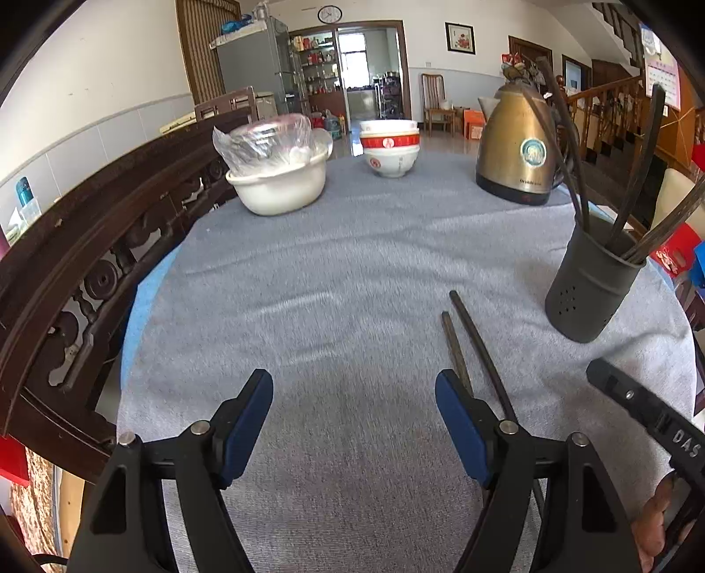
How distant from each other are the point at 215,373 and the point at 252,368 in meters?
0.04

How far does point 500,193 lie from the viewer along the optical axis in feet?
1.31

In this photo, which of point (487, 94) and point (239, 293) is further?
point (487, 94)

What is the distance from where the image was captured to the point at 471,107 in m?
3.30

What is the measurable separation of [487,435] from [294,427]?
14.5 centimetres

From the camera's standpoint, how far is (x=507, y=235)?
32.0 cm

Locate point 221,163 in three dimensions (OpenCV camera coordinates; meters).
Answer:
(-0.344, -0.370, 0.590)

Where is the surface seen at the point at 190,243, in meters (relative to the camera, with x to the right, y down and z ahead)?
(-0.277, -0.101, 0.398)

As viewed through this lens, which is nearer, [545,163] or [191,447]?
[191,447]

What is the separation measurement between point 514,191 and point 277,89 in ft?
8.86

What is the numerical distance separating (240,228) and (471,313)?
1.210ft

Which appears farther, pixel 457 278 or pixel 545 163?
pixel 545 163

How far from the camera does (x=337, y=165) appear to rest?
580 millimetres

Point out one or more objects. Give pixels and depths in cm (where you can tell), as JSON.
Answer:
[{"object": "plastic bag", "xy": [255, 149], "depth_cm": 33.7}, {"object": "gold kettle", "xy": [520, 146], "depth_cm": 32.3}, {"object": "dark grey utensil holder", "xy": [591, 291]}, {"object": "grey tablecloth", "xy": [344, 273], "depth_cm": 29.6}]

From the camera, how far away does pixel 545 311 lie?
0.22 metres

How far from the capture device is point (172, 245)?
1.401 feet

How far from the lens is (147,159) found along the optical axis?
1.061ft

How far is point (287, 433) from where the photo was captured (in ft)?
0.57
